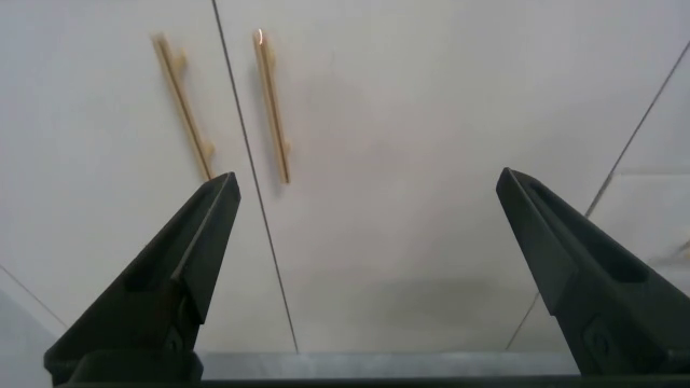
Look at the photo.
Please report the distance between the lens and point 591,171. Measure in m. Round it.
approximately 0.39 metres
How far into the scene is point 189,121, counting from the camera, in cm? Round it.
approximately 32 centimetres
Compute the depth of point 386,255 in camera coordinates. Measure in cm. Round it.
approximately 49 centimetres
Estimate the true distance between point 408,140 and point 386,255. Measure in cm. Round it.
approximately 19 centimetres
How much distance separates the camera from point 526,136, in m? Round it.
approximately 0.35 metres
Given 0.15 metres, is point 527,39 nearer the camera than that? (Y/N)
N
